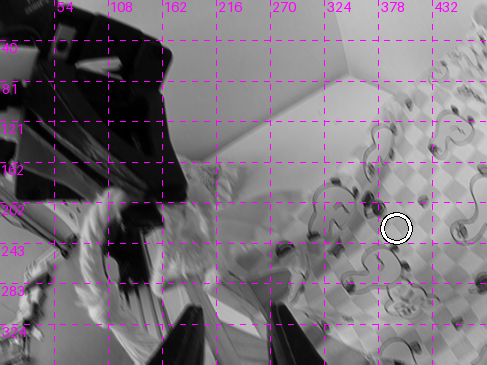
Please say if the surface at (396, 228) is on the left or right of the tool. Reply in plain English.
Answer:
right
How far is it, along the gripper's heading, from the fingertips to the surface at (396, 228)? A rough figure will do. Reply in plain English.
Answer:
0.09 meters or so.
